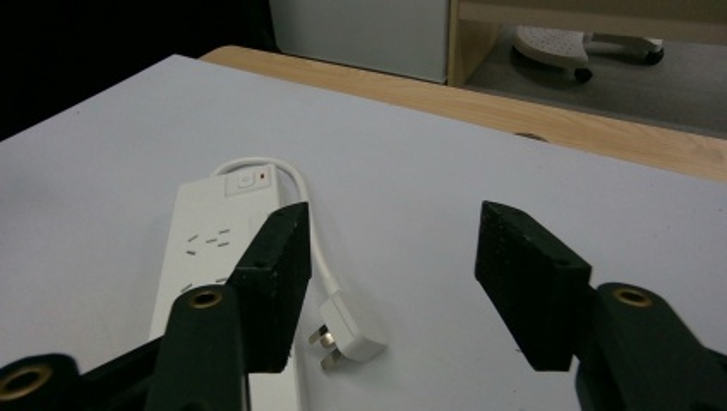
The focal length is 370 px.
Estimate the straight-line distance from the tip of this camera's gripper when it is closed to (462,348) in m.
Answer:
0.140

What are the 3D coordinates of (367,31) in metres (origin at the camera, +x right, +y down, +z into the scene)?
(0.020, -0.706, 1.510)

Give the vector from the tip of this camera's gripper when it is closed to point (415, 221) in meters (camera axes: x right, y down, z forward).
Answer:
(0.033, 0.007, 0.180)

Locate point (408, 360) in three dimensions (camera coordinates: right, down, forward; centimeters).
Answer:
(2.7, 9.1, 21.7)

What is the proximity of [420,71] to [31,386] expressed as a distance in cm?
159.0

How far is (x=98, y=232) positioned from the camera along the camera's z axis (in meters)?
0.323

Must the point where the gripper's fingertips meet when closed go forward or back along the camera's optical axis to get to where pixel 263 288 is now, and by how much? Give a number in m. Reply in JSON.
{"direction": "back", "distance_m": 0.040}

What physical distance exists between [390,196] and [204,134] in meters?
0.236

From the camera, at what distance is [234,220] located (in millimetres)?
280

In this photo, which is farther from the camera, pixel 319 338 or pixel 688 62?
pixel 688 62

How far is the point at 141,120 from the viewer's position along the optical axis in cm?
45.7

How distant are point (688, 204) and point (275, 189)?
314 mm

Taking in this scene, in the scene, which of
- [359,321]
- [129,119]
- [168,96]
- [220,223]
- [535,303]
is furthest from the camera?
[168,96]

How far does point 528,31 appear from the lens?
1.692 m

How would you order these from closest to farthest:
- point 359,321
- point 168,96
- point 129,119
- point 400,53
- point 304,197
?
point 359,321
point 304,197
point 129,119
point 168,96
point 400,53

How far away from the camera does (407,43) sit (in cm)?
146.1

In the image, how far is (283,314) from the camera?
0.077m

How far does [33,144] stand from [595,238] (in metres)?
0.596

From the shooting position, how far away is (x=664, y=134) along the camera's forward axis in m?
0.362

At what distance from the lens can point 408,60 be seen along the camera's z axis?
1504 millimetres

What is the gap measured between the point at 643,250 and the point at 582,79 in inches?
61.43

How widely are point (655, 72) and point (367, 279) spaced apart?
72.53 inches

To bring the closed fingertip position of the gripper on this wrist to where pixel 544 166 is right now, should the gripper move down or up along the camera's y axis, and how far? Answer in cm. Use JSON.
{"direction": "up", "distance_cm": 4.0}

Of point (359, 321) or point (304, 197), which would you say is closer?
point (359, 321)

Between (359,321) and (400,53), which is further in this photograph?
(400,53)

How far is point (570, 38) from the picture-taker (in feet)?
5.242

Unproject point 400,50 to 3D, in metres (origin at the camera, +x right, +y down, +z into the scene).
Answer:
(0.151, -0.623, 1.497)
